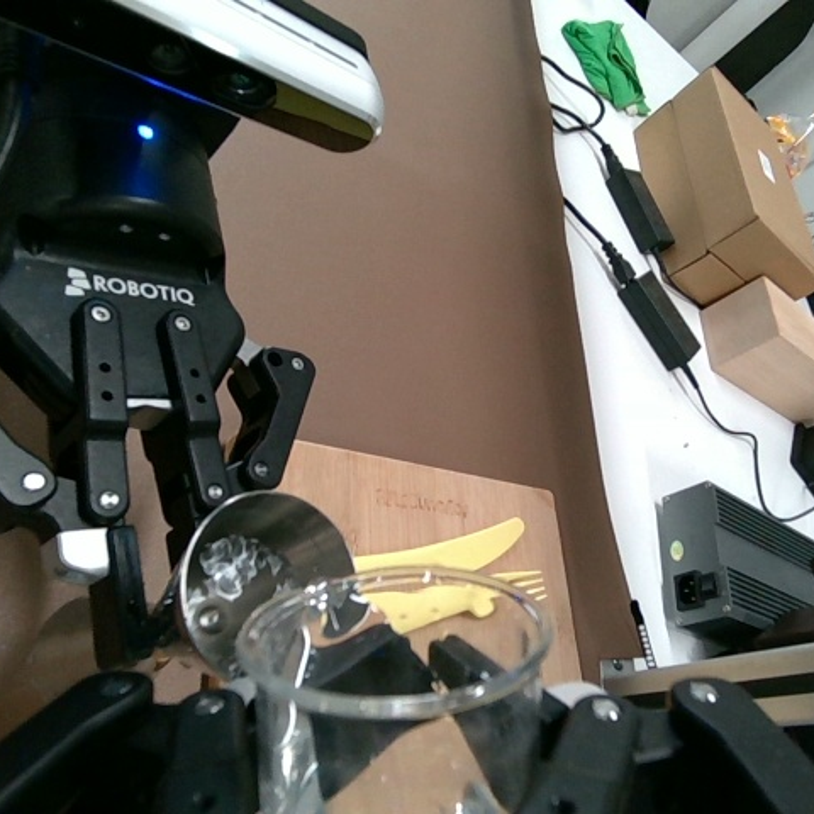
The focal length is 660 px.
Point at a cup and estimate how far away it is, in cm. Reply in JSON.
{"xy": [395, 677], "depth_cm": 14.2}
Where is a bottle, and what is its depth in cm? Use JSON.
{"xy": [796, 131], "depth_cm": 99.0}
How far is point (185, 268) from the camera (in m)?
0.205
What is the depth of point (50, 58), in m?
0.175
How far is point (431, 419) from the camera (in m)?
0.462
